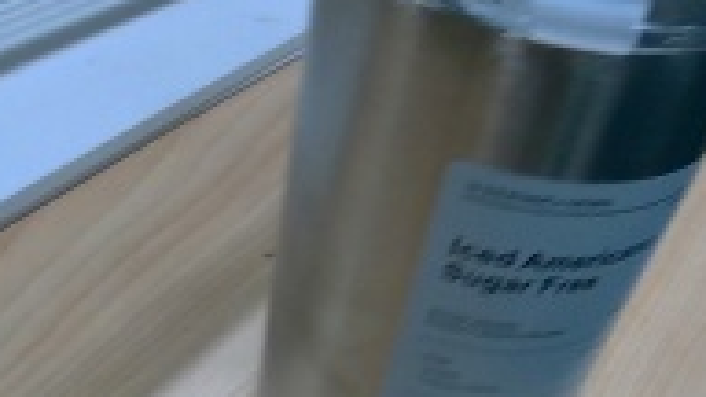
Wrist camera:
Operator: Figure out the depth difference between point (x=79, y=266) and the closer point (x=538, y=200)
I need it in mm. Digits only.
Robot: 140
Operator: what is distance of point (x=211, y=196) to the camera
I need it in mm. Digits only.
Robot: 329
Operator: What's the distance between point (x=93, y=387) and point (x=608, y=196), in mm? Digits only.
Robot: 174
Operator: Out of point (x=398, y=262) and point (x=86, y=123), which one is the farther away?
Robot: point (x=86, y=123)
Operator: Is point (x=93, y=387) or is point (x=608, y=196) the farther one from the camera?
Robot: point (x=93, y=387)
